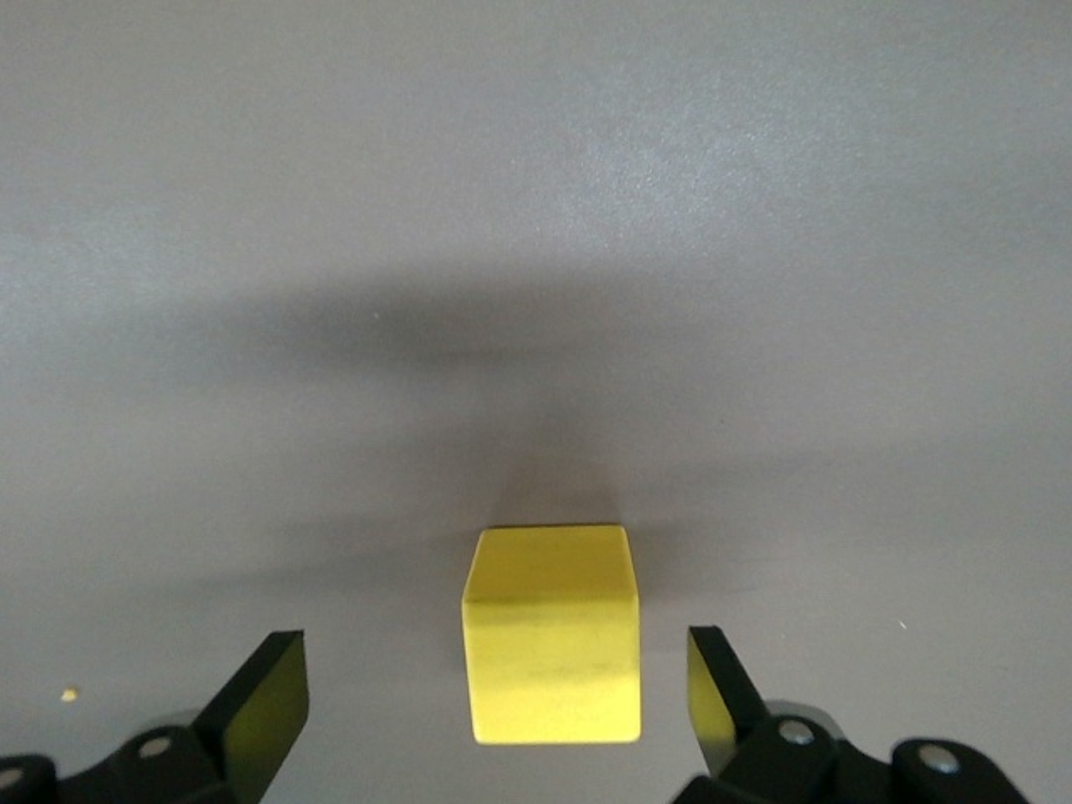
For the block, the width is 2.0 inches.
